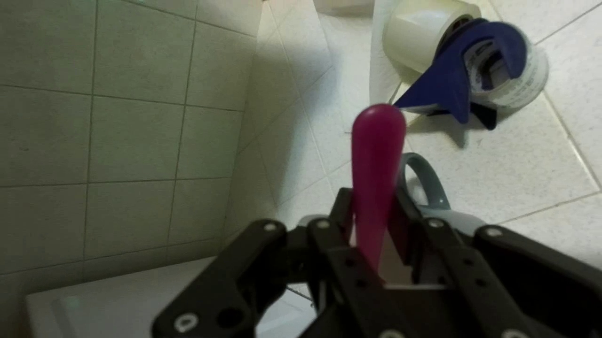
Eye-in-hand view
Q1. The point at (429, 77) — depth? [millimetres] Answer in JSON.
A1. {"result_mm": 246}

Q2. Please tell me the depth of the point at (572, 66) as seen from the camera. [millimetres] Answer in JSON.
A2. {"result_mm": 232}

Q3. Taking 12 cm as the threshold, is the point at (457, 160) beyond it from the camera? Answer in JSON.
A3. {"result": true}

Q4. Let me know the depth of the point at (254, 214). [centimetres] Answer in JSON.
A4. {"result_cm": 51.4}

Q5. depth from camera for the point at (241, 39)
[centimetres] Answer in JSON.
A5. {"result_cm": 48.7}

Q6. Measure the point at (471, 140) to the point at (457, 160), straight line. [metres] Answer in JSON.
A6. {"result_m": 0.020}

